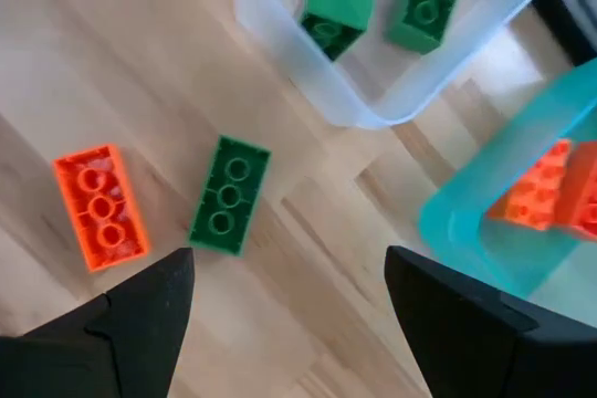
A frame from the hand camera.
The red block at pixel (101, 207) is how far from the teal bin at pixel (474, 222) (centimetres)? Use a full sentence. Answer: The distance from the teal bin at pixel (474, 222) to the red block at pixel (101, 207) is 20.3 cm.
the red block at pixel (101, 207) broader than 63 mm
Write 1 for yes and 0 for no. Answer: 0
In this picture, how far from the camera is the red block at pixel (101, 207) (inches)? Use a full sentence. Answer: The red block at pixel (101, 207) lies at roughly 7.8 in from the camera.
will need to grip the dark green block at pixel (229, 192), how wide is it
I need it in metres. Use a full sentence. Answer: The dark green block at pixel (229, 192) is approximately 0.032 m in width.
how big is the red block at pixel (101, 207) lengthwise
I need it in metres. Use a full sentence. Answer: The true length of the red block at pixel (101, 207), not its pixel size, is 0.065 m.
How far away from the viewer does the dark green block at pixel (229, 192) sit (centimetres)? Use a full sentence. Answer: Measured from the camera, the dark green block at pixel (229, 192) is 20.8 cm away.
